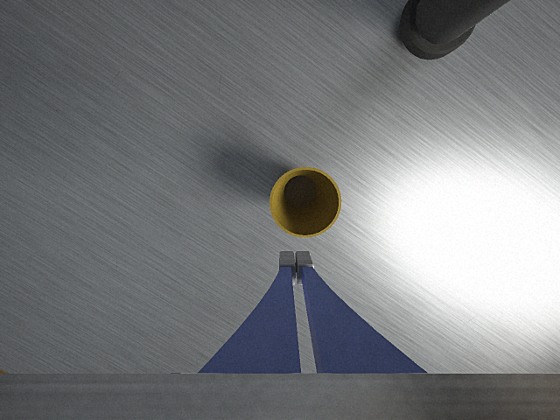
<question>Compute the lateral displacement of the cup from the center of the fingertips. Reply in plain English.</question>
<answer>From here, 0.031 meters to the right.</answer>
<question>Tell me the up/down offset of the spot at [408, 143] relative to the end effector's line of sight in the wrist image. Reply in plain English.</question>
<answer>A correction of 0.075 meters up.</answer>
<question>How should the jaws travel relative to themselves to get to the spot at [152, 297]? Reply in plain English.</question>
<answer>You'd move 0.228 meters to the left, 0.181 meters down and 0.245 meters forward.</answer>
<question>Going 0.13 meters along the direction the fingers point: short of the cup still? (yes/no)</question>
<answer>yes</answer>
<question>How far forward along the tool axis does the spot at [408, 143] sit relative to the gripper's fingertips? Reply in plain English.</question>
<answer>0.239 meters forward.</answer>
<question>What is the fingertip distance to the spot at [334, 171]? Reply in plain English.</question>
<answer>approx 0.254 meters</answer>
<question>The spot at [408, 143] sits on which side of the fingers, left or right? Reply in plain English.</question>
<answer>Hmm, right.</answer>
